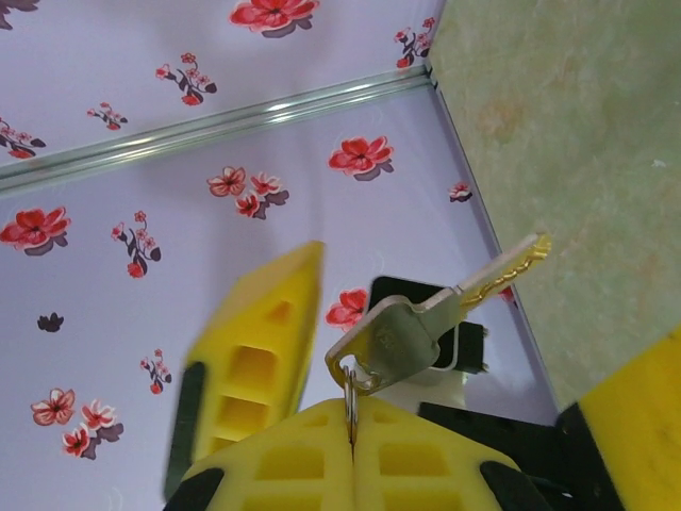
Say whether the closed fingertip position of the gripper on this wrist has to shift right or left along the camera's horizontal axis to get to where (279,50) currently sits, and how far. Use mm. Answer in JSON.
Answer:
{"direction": "left", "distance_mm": 99}

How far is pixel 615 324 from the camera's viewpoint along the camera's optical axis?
1.362 ft

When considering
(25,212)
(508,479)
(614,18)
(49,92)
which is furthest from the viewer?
(25,212)

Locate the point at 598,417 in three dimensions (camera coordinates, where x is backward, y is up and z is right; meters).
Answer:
(-0.129, -0.051, 0.080)

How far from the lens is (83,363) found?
66.5 cm

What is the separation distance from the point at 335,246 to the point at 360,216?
69 millimetres

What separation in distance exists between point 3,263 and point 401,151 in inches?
27.99

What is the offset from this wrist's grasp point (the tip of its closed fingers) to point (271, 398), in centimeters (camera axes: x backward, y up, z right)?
(-0.4, 0.3, -1.9)

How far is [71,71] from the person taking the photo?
0.56 m

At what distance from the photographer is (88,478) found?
2.071ft

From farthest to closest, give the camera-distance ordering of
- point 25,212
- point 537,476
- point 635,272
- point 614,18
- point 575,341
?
point 25,212 > point 575,341 > point 635,272 > point 614,18 > point 537,476

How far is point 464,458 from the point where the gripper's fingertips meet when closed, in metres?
0.03

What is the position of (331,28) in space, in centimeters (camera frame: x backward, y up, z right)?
(-61.1, 33.8, -1.8)

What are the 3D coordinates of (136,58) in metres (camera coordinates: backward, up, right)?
(-0.565, 0.273, -0.285)

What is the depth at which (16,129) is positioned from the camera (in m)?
0.62

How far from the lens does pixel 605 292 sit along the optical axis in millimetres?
416

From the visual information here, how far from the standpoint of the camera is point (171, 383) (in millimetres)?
664

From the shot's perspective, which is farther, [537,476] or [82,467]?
[82,467]

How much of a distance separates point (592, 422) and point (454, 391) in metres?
0.06

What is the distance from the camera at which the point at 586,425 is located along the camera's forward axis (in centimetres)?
13.5

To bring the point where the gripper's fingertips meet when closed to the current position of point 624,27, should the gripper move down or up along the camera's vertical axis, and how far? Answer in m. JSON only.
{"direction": "up", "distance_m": 0.213}

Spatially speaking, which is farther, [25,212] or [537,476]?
[25,212]

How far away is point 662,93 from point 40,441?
0.88 metres

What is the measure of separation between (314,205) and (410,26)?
0.33 m

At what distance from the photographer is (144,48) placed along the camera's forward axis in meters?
0.55

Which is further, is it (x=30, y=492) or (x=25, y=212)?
(x=25, y=212)

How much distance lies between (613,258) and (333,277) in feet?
1.38
